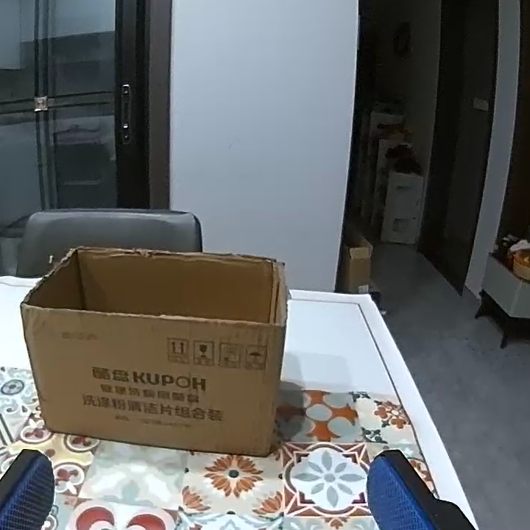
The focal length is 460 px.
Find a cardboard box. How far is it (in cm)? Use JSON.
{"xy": [157, 348], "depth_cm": 37.4}
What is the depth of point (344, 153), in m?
1.37
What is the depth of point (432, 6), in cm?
258.5
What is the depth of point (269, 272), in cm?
48.3
